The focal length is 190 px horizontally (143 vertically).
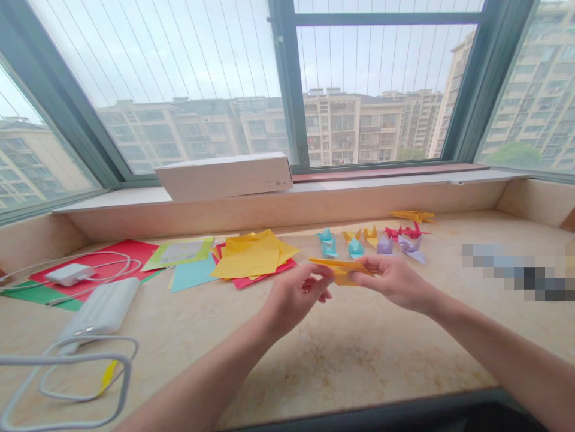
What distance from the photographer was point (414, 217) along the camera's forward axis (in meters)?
0.620

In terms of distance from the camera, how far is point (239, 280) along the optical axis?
1.432 ft

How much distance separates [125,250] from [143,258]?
132mm

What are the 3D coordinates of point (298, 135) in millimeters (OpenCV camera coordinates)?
(47, -418, 731)

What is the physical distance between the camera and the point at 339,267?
277 mm

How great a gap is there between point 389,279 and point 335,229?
40.8 centimetres

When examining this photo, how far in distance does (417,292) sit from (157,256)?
25.04 inches

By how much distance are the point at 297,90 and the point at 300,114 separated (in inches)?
3.77

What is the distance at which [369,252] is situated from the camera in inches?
19.44

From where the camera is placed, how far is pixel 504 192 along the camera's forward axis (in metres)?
0.595

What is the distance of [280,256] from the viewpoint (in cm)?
49.5

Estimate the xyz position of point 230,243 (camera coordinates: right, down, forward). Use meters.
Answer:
(-0.152, 0.100, 0.548)

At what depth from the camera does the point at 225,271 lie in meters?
0.466

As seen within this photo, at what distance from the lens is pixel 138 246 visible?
0.682m

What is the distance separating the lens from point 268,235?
57.8cm

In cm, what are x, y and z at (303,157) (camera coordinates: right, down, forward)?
(7.1, -32.2, 78.0)

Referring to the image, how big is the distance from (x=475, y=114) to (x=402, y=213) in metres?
0.656
